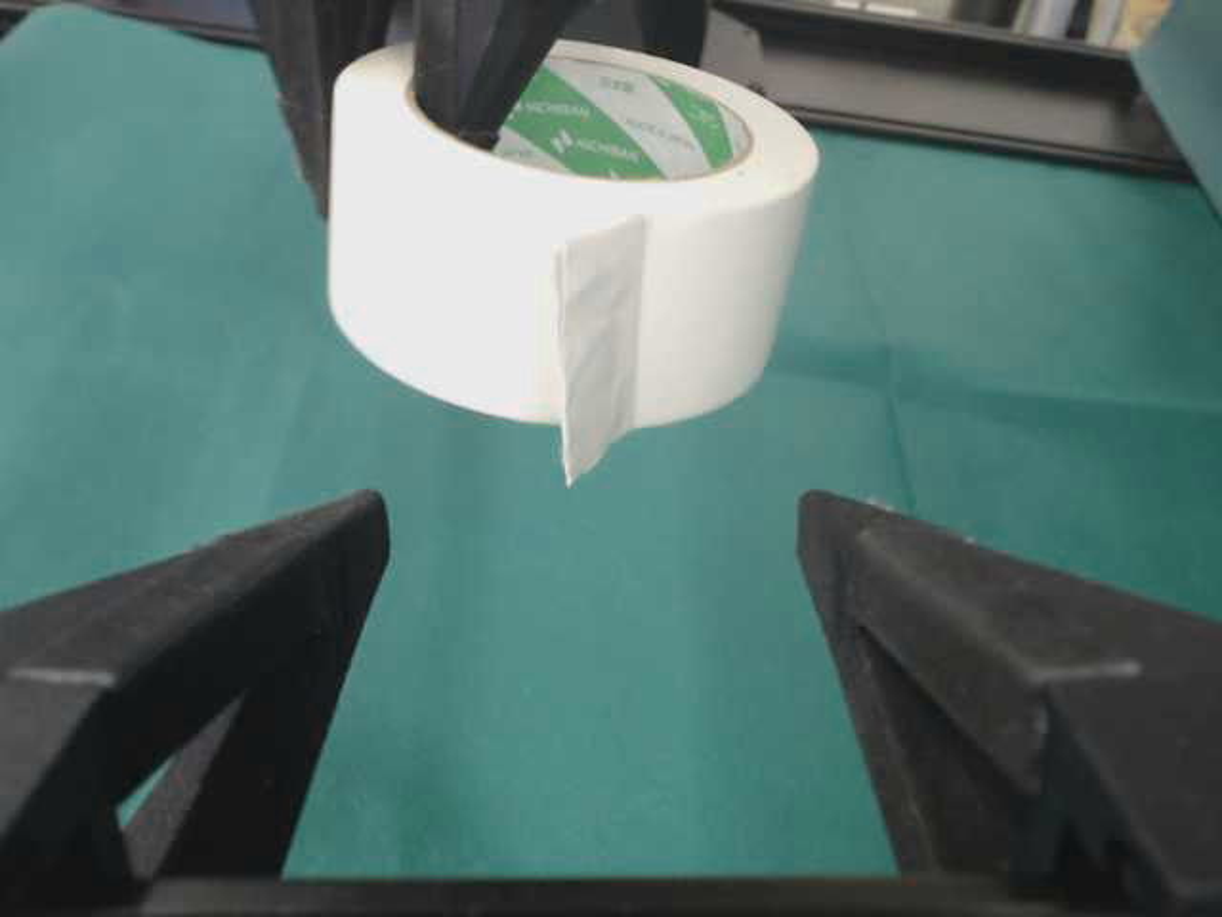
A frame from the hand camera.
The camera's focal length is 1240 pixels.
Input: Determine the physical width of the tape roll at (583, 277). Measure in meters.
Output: Roughly 0.096 meters.
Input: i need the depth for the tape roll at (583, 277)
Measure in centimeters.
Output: Roughly 22.1 centimeters.
